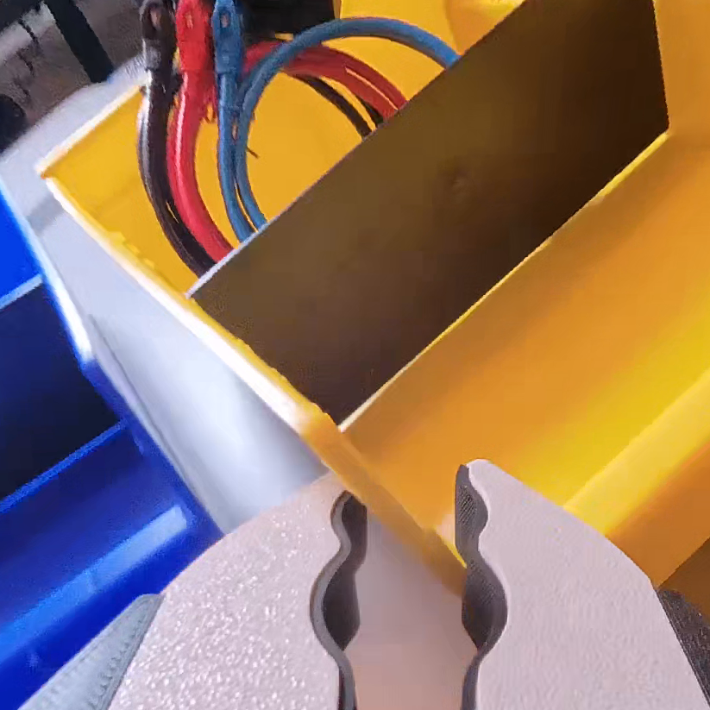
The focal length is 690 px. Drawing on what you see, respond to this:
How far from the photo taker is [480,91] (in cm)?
23.9

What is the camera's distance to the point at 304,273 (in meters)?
0.229

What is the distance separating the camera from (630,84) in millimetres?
265

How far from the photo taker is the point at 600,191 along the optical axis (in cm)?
28.0

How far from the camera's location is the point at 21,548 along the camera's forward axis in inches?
12.24
